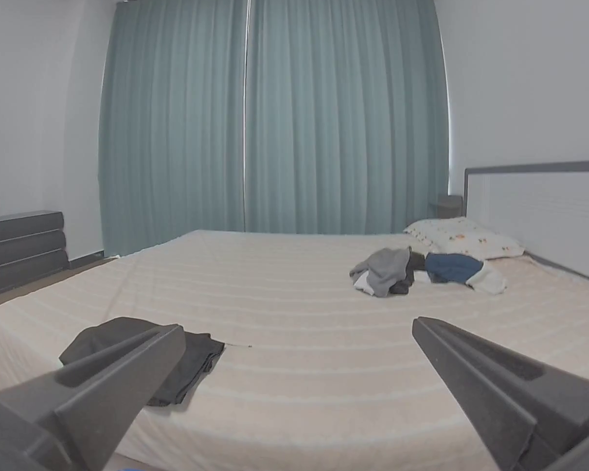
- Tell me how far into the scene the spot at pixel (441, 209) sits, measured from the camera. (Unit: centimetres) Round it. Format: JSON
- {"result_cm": 184}
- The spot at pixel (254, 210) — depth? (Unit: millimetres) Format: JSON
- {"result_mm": 2054}
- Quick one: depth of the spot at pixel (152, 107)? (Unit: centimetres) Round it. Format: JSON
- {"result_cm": 196}
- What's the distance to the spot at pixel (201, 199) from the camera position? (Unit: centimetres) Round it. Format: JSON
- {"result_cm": 208}
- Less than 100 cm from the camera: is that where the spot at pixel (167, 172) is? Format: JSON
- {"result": false}
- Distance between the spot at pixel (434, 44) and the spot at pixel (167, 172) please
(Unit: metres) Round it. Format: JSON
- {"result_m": 2.61}
